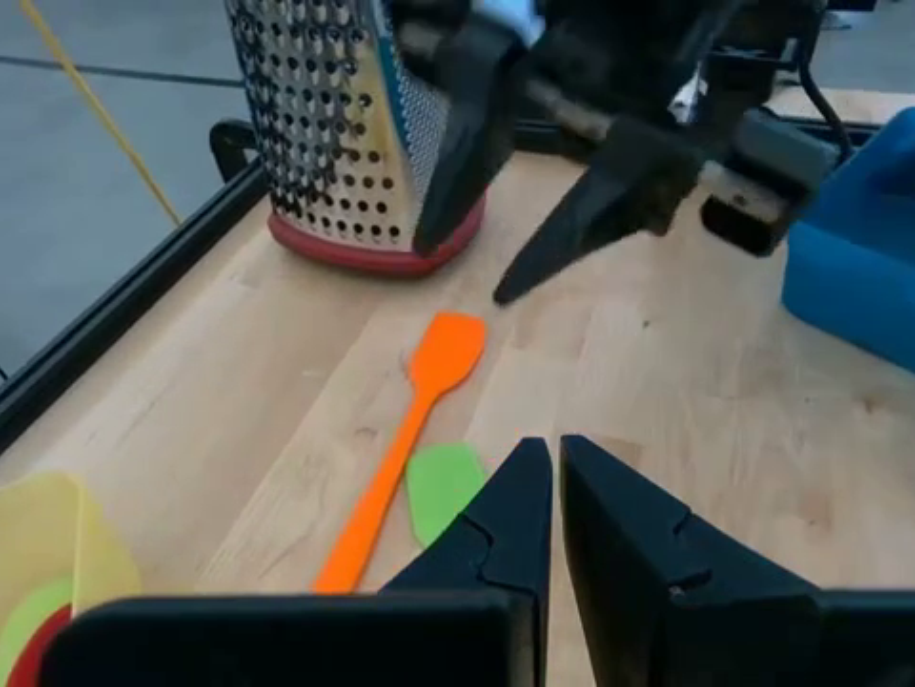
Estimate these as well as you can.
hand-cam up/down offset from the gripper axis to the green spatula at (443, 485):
12.0 centimetres down
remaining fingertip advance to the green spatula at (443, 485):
18.1 centimetres
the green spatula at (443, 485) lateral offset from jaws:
3.5 centimetres to the left
